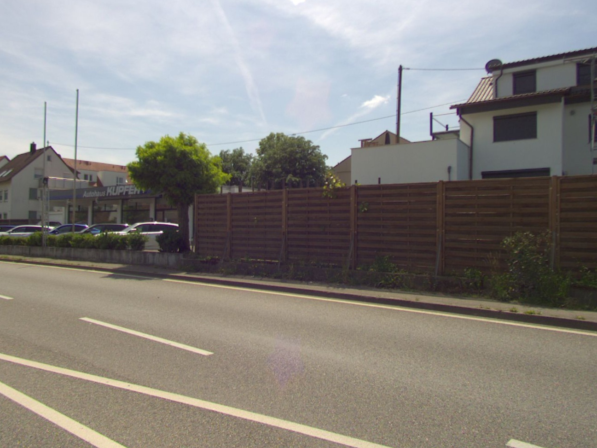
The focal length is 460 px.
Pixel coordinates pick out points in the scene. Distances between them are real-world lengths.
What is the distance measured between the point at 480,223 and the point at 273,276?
4753 millimetres

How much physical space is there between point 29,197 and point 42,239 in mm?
41477

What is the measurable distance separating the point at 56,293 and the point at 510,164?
776 inches

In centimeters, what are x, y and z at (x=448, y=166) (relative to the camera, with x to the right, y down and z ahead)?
(644, -245, 2094)

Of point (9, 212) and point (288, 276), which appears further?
point (9, 212)

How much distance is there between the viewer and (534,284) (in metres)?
8.18

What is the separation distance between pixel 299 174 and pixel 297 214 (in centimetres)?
4214

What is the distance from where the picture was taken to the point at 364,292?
29.1 ft

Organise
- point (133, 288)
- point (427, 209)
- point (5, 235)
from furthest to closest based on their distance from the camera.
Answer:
1. point (5, 235)
2. point (133, 288)
3. point (427, 209)

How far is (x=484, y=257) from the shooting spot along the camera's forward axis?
9.02m

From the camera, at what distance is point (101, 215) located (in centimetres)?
4269

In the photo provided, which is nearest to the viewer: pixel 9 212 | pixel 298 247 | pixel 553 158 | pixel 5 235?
pixel 298 247

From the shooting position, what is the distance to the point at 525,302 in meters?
8.09

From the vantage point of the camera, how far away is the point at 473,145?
2276 cm

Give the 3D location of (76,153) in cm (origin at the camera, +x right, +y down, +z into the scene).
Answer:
(-974, -300, 1906)

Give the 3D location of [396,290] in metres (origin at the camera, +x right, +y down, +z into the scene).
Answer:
(1.85, 1.25, 9.18)

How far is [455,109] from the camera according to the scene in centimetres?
2228

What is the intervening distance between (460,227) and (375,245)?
175cm

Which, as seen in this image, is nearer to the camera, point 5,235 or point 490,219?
point 490,219

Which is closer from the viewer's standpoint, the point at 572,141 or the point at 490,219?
the point at 490,219

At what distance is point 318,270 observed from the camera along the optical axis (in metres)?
10.6

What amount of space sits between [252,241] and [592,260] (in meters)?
7.14

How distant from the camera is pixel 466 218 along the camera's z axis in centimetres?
915
